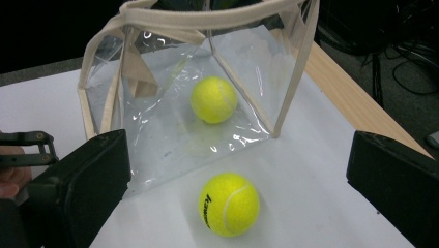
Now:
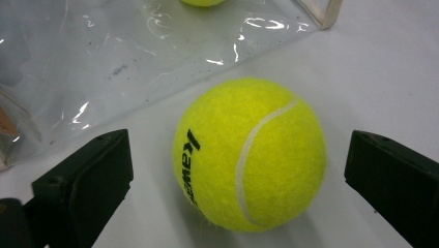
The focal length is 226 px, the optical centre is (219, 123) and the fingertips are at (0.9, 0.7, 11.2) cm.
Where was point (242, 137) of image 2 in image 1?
[226, 199]
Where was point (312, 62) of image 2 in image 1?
[266, 156]
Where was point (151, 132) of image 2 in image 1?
[183, 189]
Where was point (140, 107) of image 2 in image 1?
[177, 176]
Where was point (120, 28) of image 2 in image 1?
[167, 130]
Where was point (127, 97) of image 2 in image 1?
[171, 169]
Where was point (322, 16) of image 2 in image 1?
[273, 130]
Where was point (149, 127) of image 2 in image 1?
[182, 187]
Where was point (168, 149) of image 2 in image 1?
[191, 198]
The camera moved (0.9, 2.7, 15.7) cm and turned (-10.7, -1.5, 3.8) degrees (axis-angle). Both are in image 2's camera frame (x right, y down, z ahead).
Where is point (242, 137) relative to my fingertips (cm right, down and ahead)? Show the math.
In image 1: (226, 199)
Lens distortion: small, but there's too little parallax to triangulate reliably
Depth ≈ 7.4 cm
Right of the camera = (x - centre x) * depth / focal length = (242 - 219) * 7.4 / 226 = 0.8 cm
Down from the camera = (y - centre y) * depth / focal length = (137 - 123) * 7.4 / 226 = 0.5 cm
Offset = (right, down, depth) - fingertips = (0.8, 0.5, 7.4) - (0.9, 0.7, 11.2) = (-0.1, -0.2, -3.8) cm
Is that point where the fingertips would close? maybe
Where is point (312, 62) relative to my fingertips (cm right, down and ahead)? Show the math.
In image 1: (266, 156)
Lens distortion: small
With the camera's turn undone = (266, 156) rotated by (10.7, 1.5, -3.8) degrees = (272, 110)
Shift in y = 110 - 62 = 48 px
Pixels from centre = 110 - 123 = -13 px
Depth = (focal length * move down - pixels from centre * move ahead) / shift = (226 * 2.7 - (-13) * 15.7) / 48 = (610.2 - (-204.1)) / 48 = 814.3 / 48 = 17.0 cm
Right of the camera = (x - centre x) * depth / focal length = (312 - 219) * 17.0 / 226 = 7.0 cm
Down from the camera = (y - centre y) * depth / focal length = (62 - 123) * 17.0 / 226 = -4.6 cm
Offset = (right, down, depth) - fingertips = (7.0, -4.6, 17.0) - (0.9, 0.7, 11.2) = (6.1, -5.3, 5.8) cm
Is that point where the fingertips would close? no
